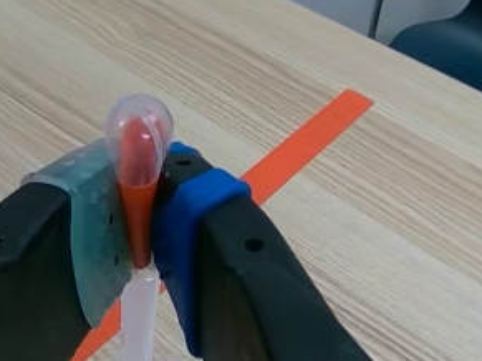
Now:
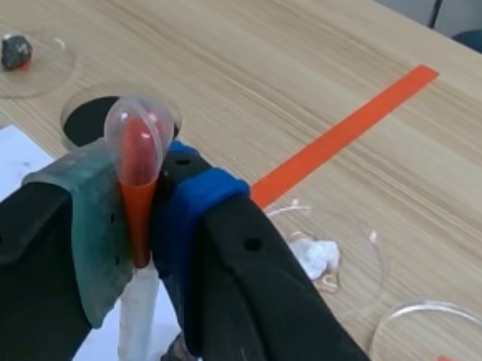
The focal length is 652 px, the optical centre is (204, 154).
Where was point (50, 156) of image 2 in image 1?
out of view
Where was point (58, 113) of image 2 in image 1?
out of view
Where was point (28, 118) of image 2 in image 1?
out of view
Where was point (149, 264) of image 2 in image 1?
on the gripper
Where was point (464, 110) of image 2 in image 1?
[411, 159]
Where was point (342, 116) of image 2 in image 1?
hidden
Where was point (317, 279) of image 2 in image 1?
out of view
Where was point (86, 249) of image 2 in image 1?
on the gripper
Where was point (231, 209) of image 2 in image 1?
on the gripper
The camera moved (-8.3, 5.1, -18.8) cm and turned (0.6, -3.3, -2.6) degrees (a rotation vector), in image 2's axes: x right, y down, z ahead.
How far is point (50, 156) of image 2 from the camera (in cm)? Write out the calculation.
In image 1: out of view, so can't triangulate
Estimated depth ≈ 46.5 cm
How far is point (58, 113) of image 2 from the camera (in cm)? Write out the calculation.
In image 1: out of view, so can't triangulate
Estimated depth ≈ 50.1 cm
